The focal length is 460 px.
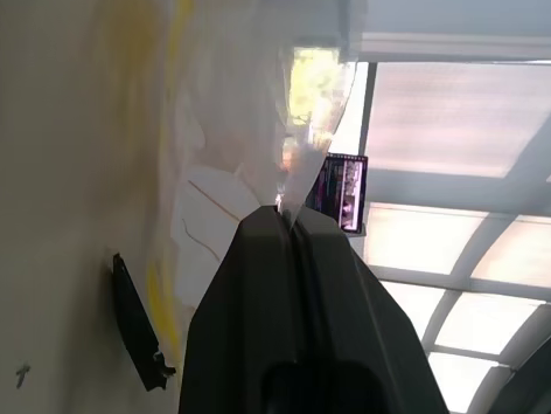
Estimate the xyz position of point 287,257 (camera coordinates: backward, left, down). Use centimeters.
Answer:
(-7.7, -0.2, 0.8)

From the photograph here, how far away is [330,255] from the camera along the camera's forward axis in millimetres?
74

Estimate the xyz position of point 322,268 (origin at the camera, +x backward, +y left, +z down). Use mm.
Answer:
(-71, -7, 9)

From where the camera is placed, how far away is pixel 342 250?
2.95 inches

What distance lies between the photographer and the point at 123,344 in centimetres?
25.0

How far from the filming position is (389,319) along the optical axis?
68 mm

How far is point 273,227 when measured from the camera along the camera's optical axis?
0.084m

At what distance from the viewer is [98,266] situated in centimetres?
22.1

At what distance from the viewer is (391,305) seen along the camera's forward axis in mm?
70

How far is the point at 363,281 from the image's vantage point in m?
0.072

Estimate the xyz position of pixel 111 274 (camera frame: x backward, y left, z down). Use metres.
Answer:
(-0.229, 0.084, 0.034)

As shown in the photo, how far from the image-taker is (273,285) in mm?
69
